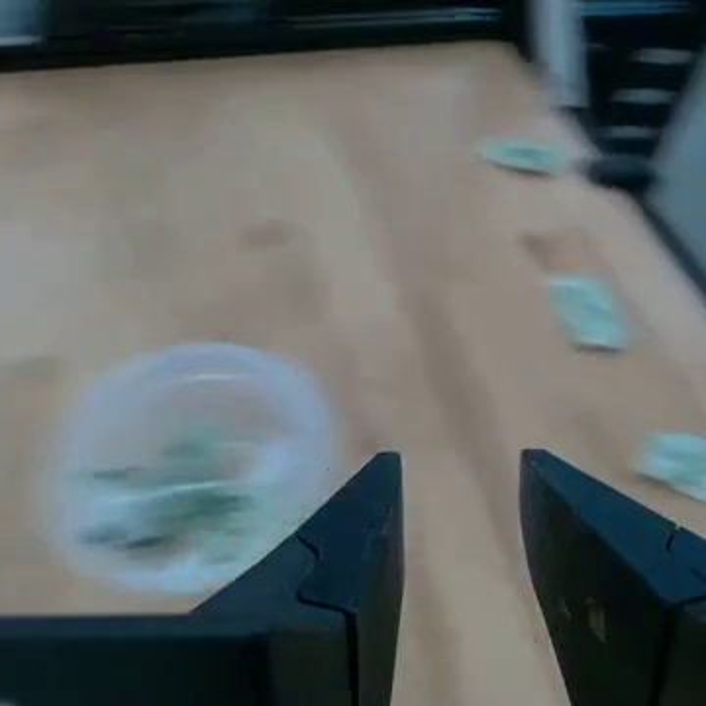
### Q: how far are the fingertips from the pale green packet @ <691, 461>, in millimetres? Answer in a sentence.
It's 258 mm.

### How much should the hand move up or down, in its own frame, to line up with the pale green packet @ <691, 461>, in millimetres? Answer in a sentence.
It's 104 mm down.

